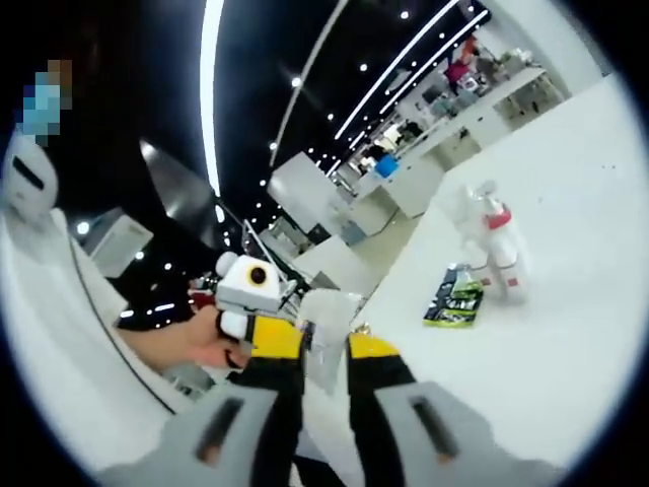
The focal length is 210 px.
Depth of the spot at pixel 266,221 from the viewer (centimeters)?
532.1 cm
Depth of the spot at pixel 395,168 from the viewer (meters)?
2.863 m
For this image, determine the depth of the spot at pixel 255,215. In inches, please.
207.6 in
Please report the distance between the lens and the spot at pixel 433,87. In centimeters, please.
362.8 cm
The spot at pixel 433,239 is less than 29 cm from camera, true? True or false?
false
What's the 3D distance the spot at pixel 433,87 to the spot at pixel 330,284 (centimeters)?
508.0 cm
